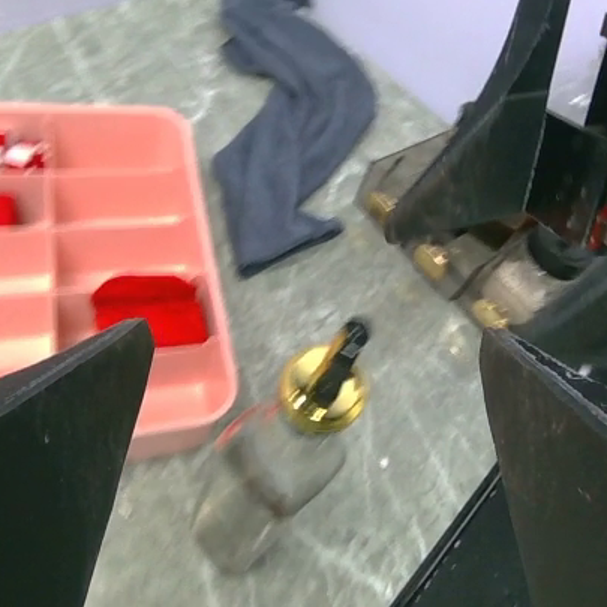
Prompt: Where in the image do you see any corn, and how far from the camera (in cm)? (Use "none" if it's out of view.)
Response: none

